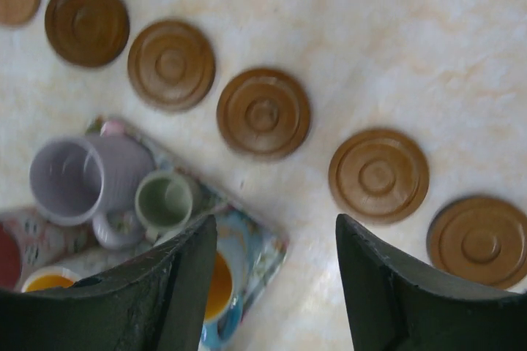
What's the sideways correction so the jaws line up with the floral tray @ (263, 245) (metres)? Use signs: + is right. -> -0.021
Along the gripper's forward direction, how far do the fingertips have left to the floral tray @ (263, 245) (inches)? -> 4.1
